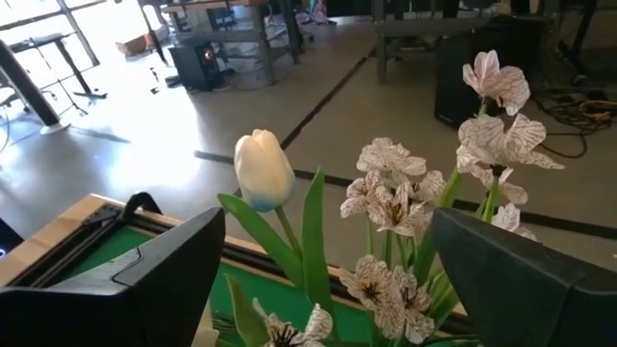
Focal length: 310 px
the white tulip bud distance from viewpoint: 17.3 centimetres.
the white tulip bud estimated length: 4.4 centimetres.
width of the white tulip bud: 3.0 centimetres.
